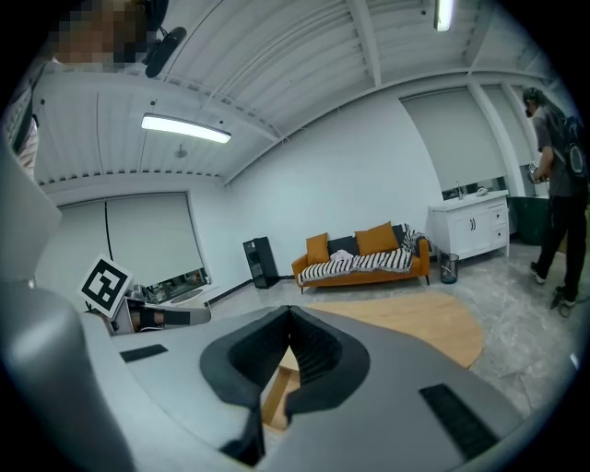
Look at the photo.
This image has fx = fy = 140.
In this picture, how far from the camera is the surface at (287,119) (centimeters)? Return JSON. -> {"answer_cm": 194.6}
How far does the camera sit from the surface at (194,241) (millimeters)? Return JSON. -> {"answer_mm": 2620}
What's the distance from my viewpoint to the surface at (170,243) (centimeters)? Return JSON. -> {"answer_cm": 221.1}
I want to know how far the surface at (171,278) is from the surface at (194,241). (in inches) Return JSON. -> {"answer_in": 35.3}
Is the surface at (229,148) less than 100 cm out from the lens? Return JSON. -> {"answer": false}
